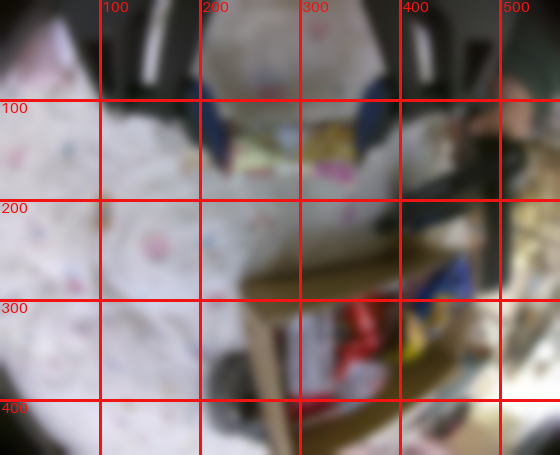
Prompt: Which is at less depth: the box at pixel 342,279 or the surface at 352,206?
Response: The box at pixel 342,279 is nearer.

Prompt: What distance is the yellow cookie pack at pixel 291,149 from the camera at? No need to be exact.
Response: The camera is 0.10 meters from the yellow cookie pack at pixel 291,149.

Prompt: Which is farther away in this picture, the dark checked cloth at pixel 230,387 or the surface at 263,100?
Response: The dark checked cloth at pixel 230,387 is further away.

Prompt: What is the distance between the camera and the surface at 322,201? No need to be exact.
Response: Its depth is about 0.19 meters.

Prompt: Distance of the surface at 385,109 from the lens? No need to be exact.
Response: It's roughly 0.07 meters from the lens.

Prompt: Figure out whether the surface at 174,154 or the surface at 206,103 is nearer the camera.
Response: The surface at 206,103, by the look of it.

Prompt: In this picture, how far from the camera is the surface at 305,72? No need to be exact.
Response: About 0.14 meters from the camera.

